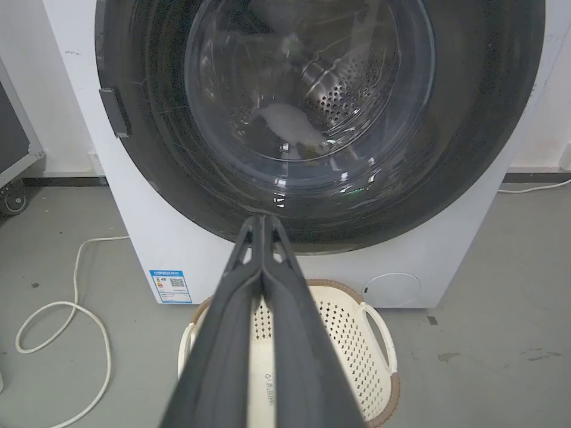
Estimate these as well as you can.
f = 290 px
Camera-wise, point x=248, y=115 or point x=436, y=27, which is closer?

point x=436, y=27

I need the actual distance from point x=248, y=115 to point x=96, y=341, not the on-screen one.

0.573 m

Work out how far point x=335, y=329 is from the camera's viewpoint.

0.557 m

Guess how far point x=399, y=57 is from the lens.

0.363 m

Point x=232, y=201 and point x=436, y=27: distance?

0.327 m

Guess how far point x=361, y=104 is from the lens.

0.406 m

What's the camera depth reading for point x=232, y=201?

0.423 m

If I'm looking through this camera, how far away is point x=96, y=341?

0.587 m

